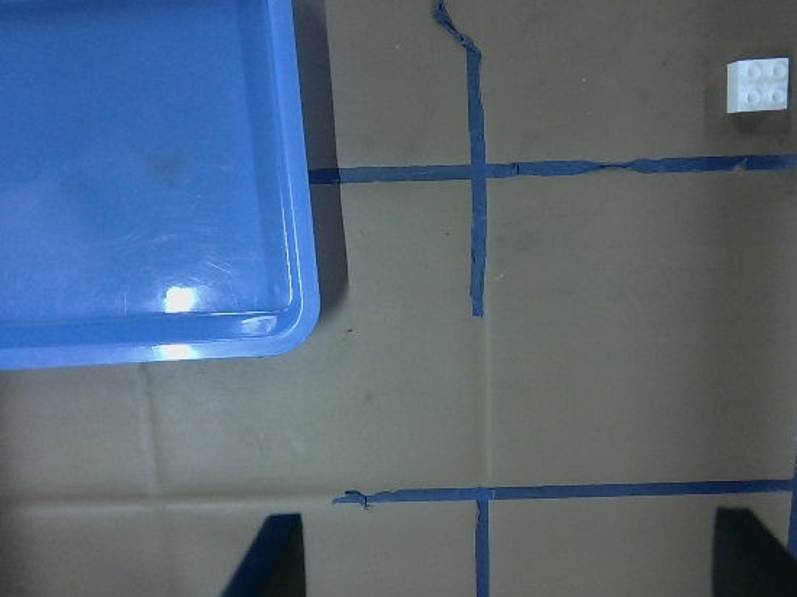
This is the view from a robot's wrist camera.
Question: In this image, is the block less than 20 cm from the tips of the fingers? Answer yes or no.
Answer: no

